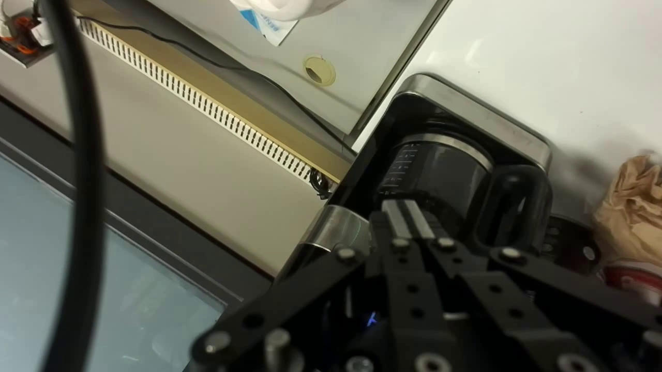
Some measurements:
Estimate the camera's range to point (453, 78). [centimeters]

41.0 centimeters

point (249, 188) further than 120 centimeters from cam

no

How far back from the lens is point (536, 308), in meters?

0.090 meters

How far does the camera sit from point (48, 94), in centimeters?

70.4 centimeters

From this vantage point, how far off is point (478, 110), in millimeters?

404 millimeters

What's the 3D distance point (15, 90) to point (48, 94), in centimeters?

5.3 centimeters

